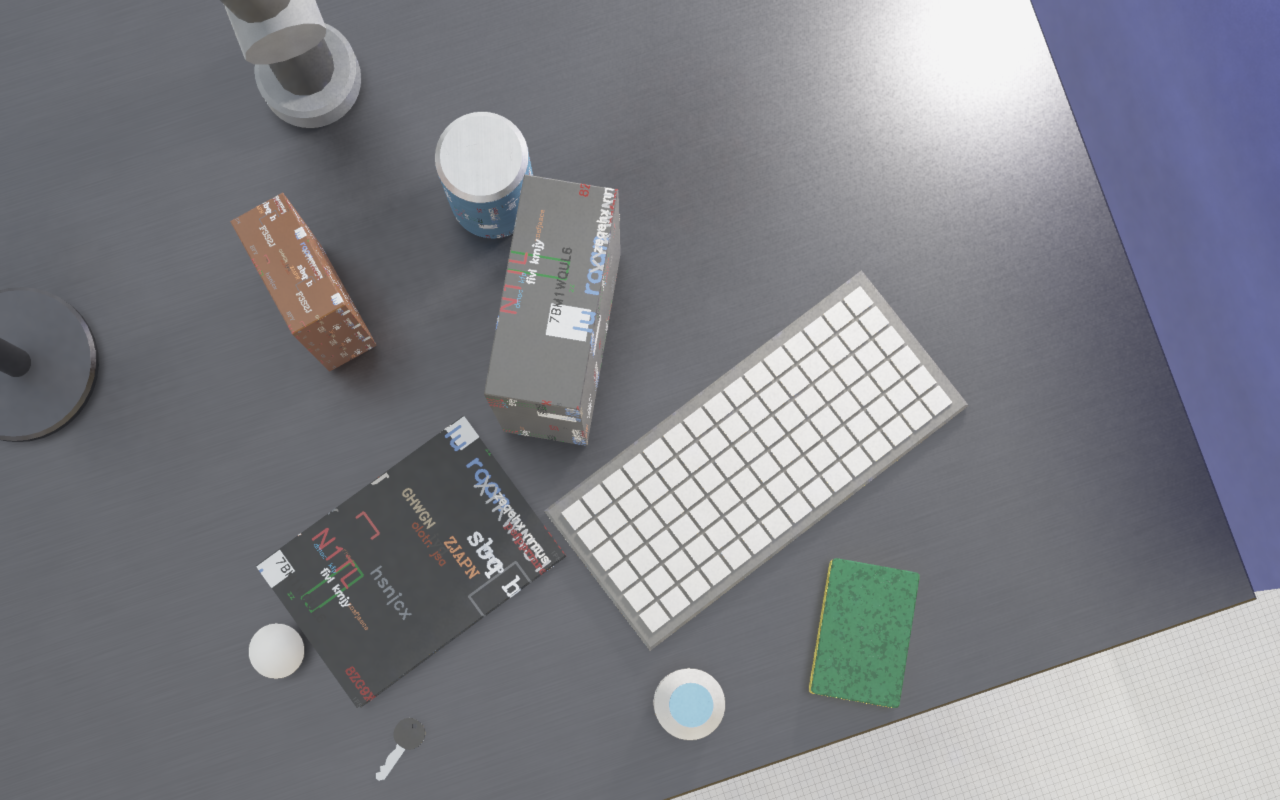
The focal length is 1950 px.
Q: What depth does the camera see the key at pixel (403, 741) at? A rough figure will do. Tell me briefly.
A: About 143 centimeters from the camera.
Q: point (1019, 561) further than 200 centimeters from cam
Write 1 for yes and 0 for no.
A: 0
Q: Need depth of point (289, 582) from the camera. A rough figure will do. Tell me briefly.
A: It's about 143 centimeters away.
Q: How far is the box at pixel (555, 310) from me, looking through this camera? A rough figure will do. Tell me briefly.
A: 128 centimeters, roughly.
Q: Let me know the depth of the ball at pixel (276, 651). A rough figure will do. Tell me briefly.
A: About 141 centimeters from the camera.
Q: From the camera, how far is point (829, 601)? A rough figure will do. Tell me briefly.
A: The camera is 143 centimeters from point (829, 601).
